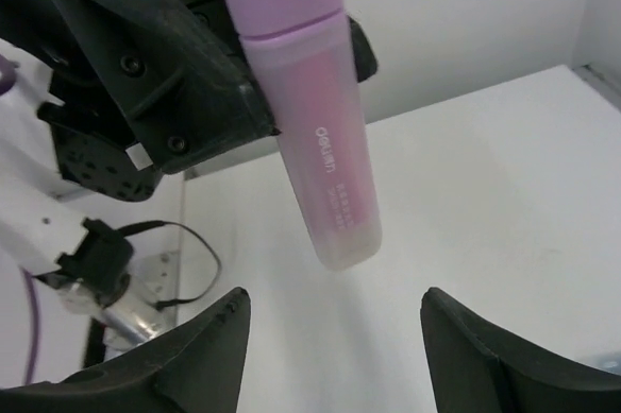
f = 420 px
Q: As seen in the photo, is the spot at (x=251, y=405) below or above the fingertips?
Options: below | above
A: below
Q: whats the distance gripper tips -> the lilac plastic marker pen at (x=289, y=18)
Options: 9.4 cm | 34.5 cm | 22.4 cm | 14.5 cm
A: 9.4 cm
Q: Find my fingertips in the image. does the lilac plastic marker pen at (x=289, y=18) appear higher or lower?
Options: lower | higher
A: higher
